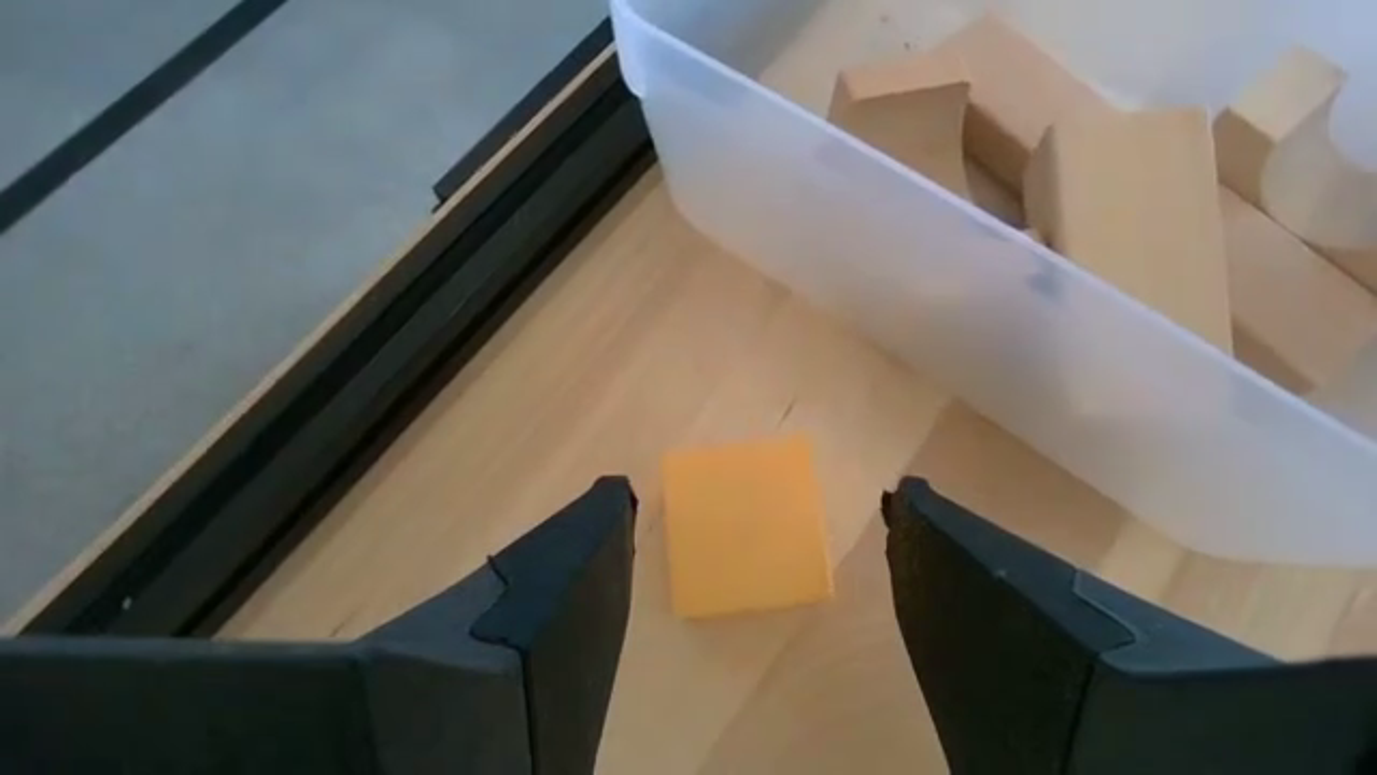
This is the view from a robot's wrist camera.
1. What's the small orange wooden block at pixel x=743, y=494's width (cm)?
3.1 centimeters
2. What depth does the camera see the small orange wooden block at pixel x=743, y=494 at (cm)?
14.0 centimeters
